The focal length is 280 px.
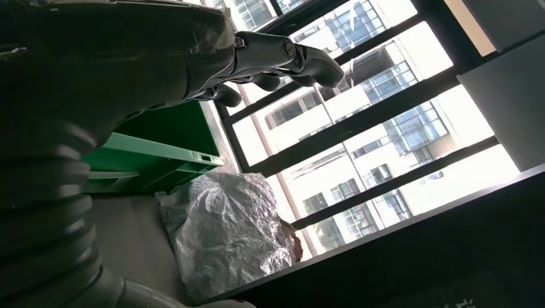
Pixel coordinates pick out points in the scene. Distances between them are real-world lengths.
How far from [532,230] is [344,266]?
5.69 inches

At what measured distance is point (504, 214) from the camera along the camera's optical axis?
8.35 inches

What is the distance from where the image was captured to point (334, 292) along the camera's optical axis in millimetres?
245

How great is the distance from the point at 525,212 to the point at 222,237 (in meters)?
0.35

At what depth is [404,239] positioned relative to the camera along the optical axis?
235 mm

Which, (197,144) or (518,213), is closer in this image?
(518,213)

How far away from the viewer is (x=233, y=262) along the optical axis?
39.5cm

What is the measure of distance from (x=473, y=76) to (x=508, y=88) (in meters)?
0.21

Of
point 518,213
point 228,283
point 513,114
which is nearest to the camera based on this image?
point 518,213

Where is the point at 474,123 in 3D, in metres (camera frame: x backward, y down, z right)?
(-1.942, -0.233, 1.425)

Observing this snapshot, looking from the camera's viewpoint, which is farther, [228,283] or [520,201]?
[228,283]

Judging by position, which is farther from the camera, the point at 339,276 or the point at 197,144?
the point at 197,144

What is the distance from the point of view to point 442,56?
6.626ft

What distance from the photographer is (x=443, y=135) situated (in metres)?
2.03

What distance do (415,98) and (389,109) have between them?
0.20m

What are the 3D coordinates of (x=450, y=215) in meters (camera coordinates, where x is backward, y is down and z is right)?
(-0.224, 0.048, 0.144)

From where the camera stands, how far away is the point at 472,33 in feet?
6.32

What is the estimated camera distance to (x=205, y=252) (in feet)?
1.27

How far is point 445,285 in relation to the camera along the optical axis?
0.22m

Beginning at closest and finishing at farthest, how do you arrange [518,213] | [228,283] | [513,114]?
[518,213] < [228,283] < [513,114]

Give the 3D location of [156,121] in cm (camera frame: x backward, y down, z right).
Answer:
(-42.8, -5.4, -18.2)

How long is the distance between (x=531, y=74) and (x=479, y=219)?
2.21m

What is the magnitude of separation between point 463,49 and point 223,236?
228.5cm
